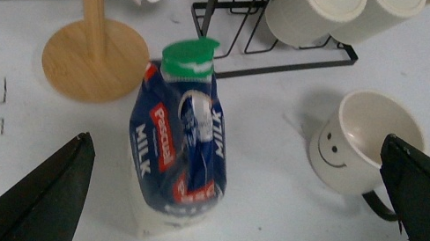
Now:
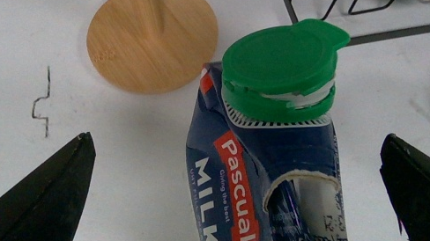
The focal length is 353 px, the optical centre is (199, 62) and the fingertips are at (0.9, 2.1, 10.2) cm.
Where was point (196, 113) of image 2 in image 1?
[140, 95]
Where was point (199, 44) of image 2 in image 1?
[134, 67]
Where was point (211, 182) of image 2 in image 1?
[146, 137]
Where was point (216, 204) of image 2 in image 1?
[149, 148]
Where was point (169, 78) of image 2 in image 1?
[109, 91]
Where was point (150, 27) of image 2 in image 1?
[97, 51]
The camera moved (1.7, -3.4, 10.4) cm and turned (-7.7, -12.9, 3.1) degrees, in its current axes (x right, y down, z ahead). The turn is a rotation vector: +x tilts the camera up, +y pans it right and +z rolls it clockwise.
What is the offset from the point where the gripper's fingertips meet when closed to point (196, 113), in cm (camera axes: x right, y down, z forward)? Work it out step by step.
In image 1: (140, 95)
Lens distortion: small
Corrected for the turn = (140, 95) rotated by (7.7, 12.9, -3.1) degrees = (221, 48)
Disparity in y = 48 − 113 = -65 px
Pixels from centre = 48 − 62 = -14 px
Depth = (focal length × move down − pixels from centre × move ahead) / disparity = (353 × (-3.4) − (-14) × 10.4) / (-65) = (-1200.2 − (-145.6)) / (-65) = -1054.6 / (-65) = 16.2 cm
Right of the camera = (x − centre x) × depth / focal length = (196 − 199) × 16.2 / 353 = -0.1 cm
Down from the camera = (y − centre y) × depth / focal length = (113 − 62) × 16.2 / 353 = 2.3 cm
From the fingertips = (right, down, depth) − fingertips = (-0.1, 2.3, 16.2) − (0.9, 2.1, 10.2) = (-1.0, 0.2, 6.0) cm
Between the fingers? no
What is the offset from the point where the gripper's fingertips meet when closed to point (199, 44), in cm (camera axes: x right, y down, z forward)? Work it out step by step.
In image 1: (134, 67)
Lens distortion: small
Corrected for the turn = (134, 67) rotated by (7.7, 12.9, -3.1) degrees = (213, 21)
Disparity in y = 21 − 44 = -23 px
Pixels from centre = 21 − 62 = -41 px
Depth = (focal length × move down − pixels from centre × move ahead) / disparity = (353 × (-3.4) − (-41) × 10.4) / (-23) = (-1200.2 − (-426.4)) / (-23) = -773.8 / (-23) = 33.6 cm
Right of the camera = (x − centre x) × depth / focal length = (199 − 199) × 33.6 / 353 = 0.0 cm
Down from the camera = (y − centre y) × depth / focal length = (44 − 62) × 33.6 / 353 = -1.7 cm
From the fingertips = (right, down, depth) − fingertips = (0.0, -1.7, 33.6) − (0.9, 2.1, 10.2) = (-0.9, -3.8, 23.4) cm
Between the fingers? no
